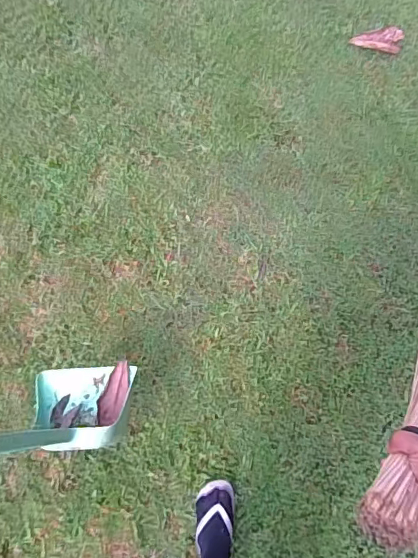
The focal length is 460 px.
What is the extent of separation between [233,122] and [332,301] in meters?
0.679

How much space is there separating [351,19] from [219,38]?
1.590 feet

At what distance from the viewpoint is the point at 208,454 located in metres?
1.150

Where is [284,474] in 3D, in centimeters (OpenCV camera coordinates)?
(18.5, 47.1, 110.7)

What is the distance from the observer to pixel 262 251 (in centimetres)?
132.3

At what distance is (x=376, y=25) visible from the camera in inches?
63.13

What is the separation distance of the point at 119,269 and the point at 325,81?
36.62 inches

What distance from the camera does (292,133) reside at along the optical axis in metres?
1.463

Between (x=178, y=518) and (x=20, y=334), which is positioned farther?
(x=20, y=334)

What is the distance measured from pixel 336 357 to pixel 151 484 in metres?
0.561

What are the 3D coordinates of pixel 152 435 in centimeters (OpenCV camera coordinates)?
(-14.2, 39.9, 118.1)

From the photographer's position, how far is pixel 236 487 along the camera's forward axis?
3.637ft

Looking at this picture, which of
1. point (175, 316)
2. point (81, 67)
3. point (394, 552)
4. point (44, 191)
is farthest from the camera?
point (81, 67)

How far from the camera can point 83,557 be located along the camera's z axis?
1088 mm

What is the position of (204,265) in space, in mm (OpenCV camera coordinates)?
(-10, -38, 1330)

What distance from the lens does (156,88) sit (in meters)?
1.573

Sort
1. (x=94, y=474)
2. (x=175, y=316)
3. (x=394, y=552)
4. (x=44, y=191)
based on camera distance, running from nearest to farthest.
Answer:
(x=394, y=552)
(x=94, y=474)
(x=175, y=316)
(x=44, y=191)

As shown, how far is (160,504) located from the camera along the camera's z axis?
1121mm

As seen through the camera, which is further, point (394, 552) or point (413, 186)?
point (413, 186)

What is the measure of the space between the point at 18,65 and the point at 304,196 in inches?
42.74

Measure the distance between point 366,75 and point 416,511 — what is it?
144.2 cm

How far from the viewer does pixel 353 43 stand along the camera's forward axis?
5.191 feet
